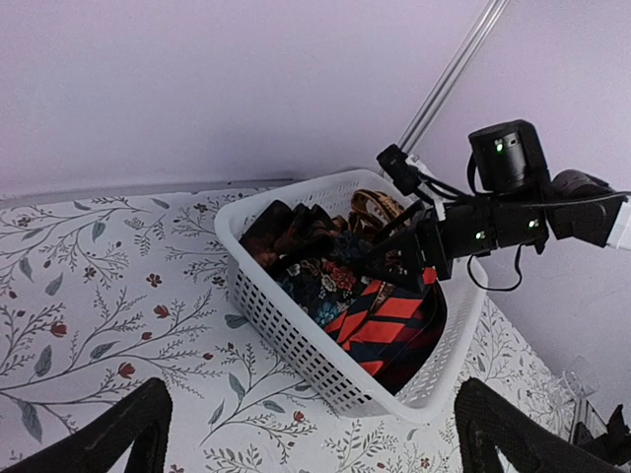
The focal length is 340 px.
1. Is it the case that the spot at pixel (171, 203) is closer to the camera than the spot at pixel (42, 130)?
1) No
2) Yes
1)
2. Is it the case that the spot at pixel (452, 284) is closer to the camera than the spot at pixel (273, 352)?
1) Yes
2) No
2)
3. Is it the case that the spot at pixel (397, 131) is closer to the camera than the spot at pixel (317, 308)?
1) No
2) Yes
1)
